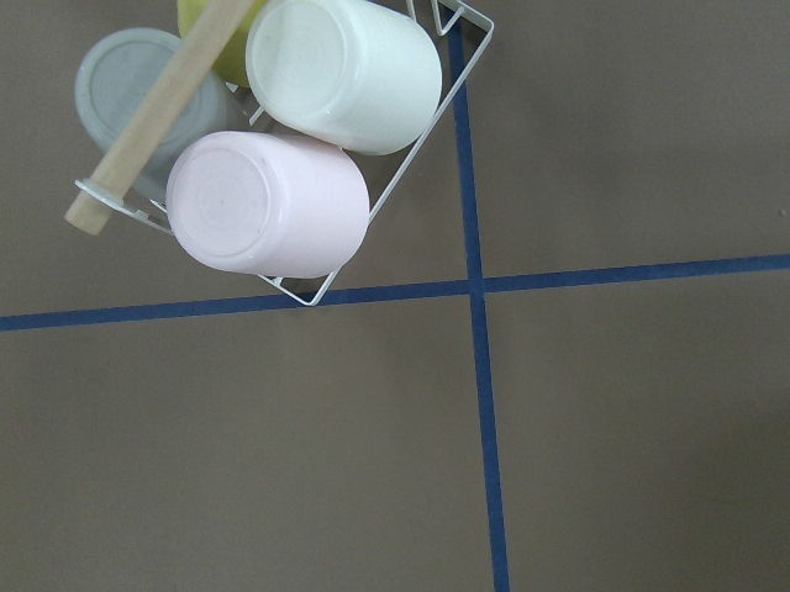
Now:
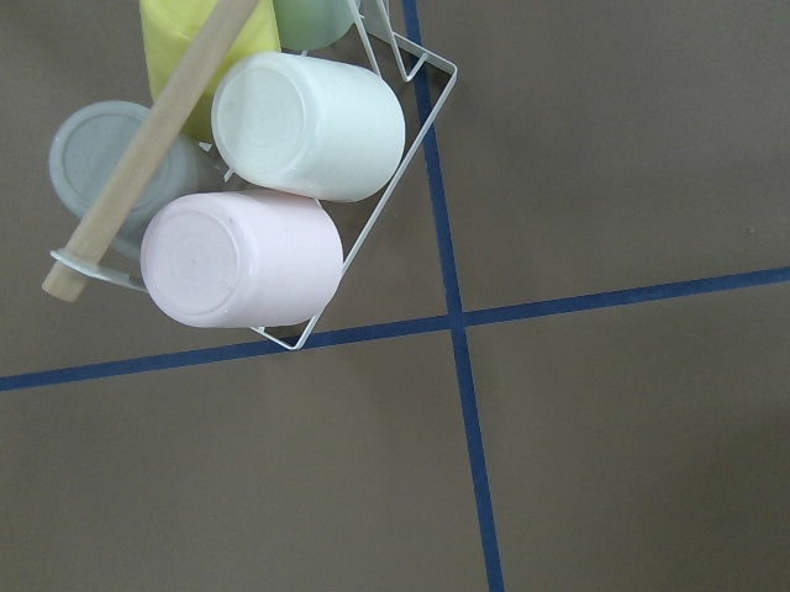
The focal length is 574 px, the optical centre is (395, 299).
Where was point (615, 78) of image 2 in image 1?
[656, 46]
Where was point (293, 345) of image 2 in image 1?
[308, 301]
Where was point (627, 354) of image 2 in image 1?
[647, 331]
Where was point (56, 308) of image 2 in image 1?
[68, 249]
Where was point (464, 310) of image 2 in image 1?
[485, 276]
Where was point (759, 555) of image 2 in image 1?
[762, 538]
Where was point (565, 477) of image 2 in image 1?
[575, 450]
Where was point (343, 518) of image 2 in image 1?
[350, 476]
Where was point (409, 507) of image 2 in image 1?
[416, 469]
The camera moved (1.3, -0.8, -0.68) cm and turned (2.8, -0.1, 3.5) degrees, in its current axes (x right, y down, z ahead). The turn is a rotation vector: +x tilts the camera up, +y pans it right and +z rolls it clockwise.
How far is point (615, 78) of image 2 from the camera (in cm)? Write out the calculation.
Same point in image 1: (656, 46)
Lens distortion: small
Without the rotation = (656, 46) rotated by (-2.8, 0.1, -3.5) degrees = (637, 64)
Disparity in x = 637 - 615 = 22 px
Pixels from centre = 637 - 395 = 242 px
Depth = (focal length * move right - pixels from centre * move ahead) / disparity = (574 * 1.3 - 242 * (-0.68)) / 22 = (746.2 - (-164.56)) / 22 = 910.76 / 22 = 41.4 cm
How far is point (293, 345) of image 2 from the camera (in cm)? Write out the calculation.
Same point in image 1: (308, 301)
Lens distortion: small
Without the rotation = (308, 301) rotated by (-2.8, 0.1, -3.5) degrees = (310, 334)
Disparity in x = 310 - 293 = 17 px
Pixels from centre = 310 - 395 = -85 px
Depth = (focal length * move right - pixels from centre * move ahead) / disparity = (574 * 1.3 - (-85) * (-0.68)) / 17 = (746.2 - 57.8) / 17 = 688.4 / 17 = 40.5 cm
